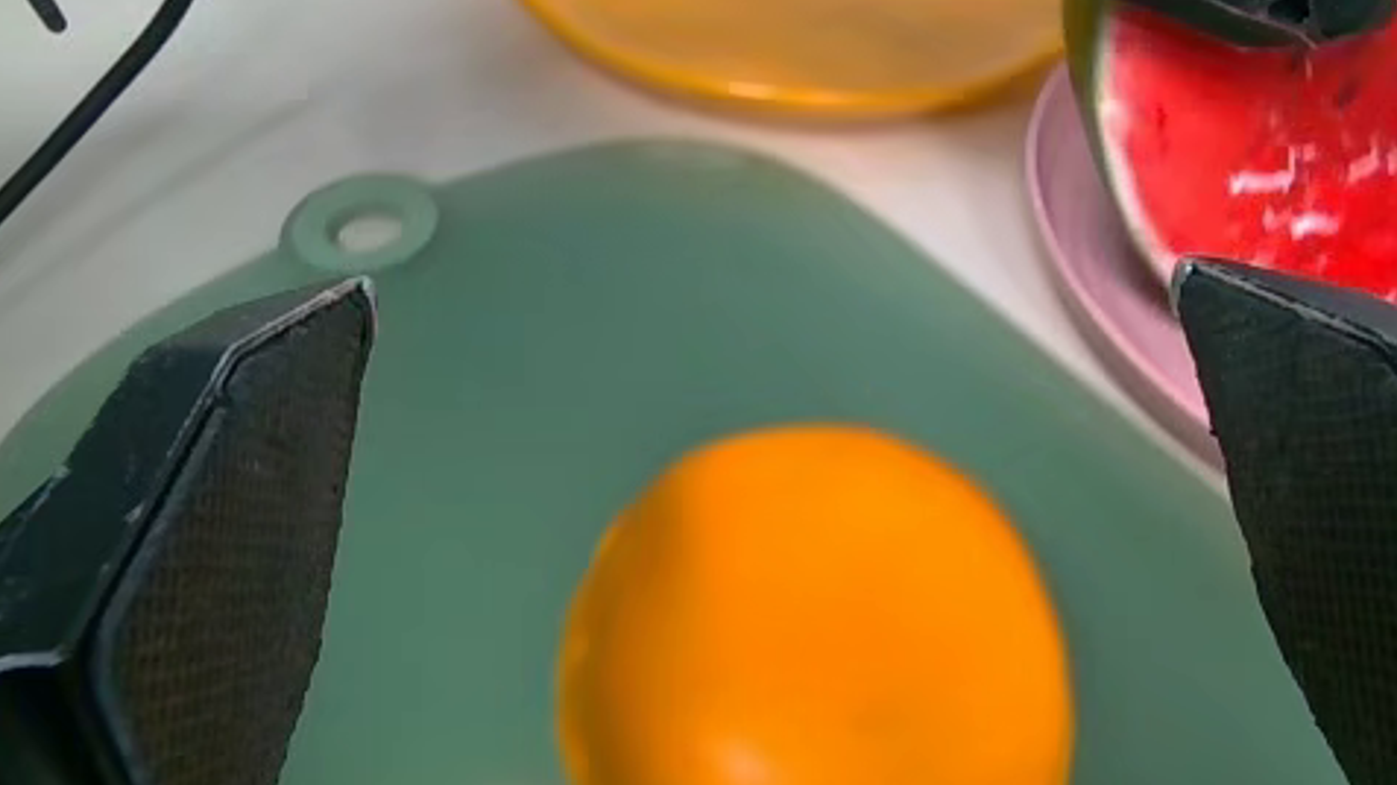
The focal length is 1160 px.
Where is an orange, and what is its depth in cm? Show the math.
Location: (815, 686)
Opposite edges: (557, 685), (1070, 685)
Size in pixels = 1070 − 557 = 513 px
True size ≈ 6.7 cm
Distance = focal length × true size / size in pixels = 1160 × 6.7 / 513 = 15.2 cm
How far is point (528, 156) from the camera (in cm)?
30.5
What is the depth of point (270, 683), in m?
0.075
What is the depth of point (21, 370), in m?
0.248
